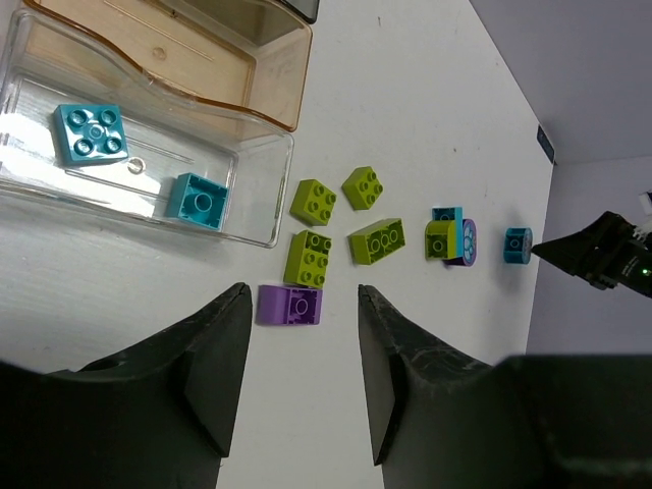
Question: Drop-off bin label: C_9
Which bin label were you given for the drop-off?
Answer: Bin C_9.

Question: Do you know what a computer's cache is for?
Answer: It keeps recently or often used data close at hand so it can be fetched faster.

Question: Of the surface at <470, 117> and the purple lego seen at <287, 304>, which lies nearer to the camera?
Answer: Looks like the purple lego seen at <287, 304>.

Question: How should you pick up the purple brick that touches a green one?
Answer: Grip it gently by two opposite sides and avoid knocking the green brick next to it.

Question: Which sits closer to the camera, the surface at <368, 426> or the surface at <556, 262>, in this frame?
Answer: The surface at <368, 426> is closer to the camera.

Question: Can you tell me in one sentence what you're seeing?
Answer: I see lime-green, purple and teal toy bricks on a pale surface, with a clear container holding two teal bricks, an amber-tinted container beside it, and a second gripper at the right.

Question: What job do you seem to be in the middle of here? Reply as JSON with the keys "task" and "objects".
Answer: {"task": "sorting or tidying up, probably into the containers", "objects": "toy building bricks"}

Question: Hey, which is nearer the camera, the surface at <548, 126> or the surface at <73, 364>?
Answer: The surface at <73, 364> is in front.

